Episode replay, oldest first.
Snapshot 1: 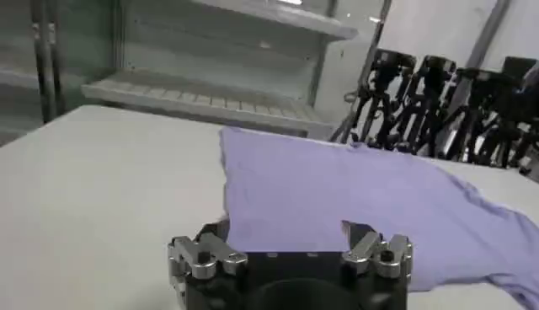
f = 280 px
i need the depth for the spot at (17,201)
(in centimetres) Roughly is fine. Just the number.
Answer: 29
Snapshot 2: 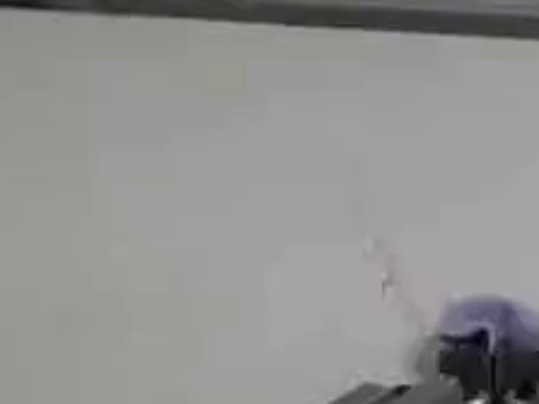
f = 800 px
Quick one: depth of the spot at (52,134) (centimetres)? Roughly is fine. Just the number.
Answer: 35
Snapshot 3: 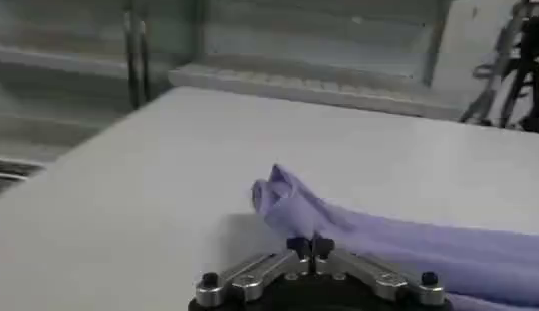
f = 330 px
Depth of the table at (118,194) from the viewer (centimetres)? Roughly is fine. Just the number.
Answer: 30
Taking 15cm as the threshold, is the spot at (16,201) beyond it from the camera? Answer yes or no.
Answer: Yes.
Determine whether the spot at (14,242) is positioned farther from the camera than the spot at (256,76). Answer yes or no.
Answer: No.
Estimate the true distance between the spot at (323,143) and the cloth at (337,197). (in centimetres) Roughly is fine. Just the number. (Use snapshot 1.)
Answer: 26
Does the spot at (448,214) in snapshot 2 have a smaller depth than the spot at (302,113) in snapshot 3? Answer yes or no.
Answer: Yes.
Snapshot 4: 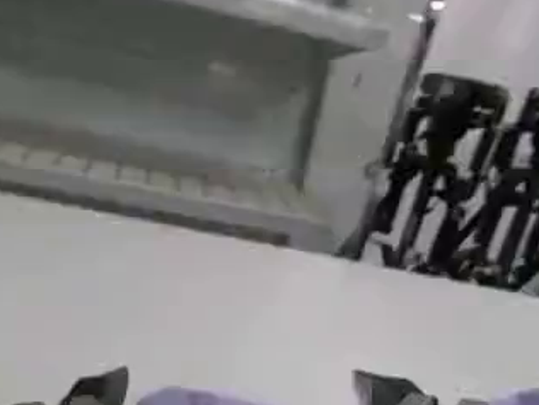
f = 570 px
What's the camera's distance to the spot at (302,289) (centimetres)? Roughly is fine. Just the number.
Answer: 57
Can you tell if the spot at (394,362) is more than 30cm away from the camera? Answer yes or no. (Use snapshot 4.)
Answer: Yes.
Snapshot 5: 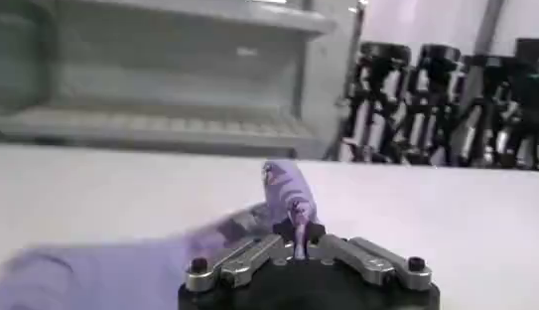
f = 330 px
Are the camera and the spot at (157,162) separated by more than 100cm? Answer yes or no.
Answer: No.
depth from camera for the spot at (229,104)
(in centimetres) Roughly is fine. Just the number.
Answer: 133
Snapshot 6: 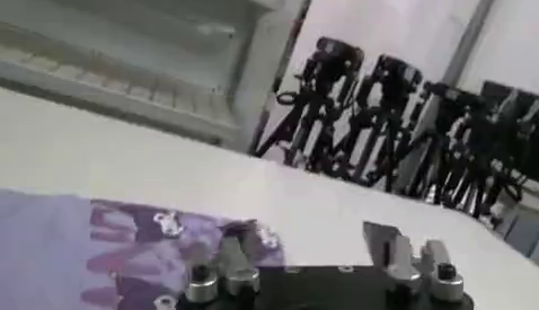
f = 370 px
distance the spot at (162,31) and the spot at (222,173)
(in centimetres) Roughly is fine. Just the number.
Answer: 86
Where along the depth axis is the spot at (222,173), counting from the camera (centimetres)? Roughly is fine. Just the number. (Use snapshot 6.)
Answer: 51
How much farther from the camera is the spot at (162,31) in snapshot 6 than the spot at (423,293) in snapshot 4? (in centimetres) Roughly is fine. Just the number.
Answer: 56
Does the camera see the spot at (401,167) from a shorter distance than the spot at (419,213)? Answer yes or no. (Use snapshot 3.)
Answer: No.
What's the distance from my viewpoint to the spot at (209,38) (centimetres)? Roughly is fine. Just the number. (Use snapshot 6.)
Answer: 125
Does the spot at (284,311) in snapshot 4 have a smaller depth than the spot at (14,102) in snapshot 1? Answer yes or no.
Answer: Yes.
